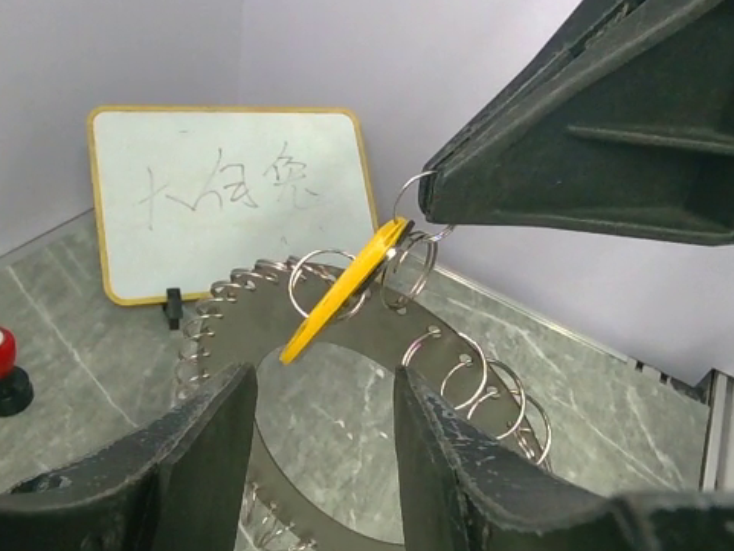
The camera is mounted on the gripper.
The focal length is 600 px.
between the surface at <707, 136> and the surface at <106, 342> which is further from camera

the surface at <106, 342>

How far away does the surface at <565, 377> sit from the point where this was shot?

approximately 654 mm

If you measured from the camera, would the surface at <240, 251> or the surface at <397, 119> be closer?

the surface at <240, 251>

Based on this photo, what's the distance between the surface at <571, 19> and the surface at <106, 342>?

approximately 528 mm

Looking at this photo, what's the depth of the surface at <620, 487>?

approximately 553 mm

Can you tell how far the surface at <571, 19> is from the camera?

approximately 152 mm

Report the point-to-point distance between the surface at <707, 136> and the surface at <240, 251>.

approximately 526 mm

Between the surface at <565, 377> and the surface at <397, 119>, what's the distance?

approximately 366 mm

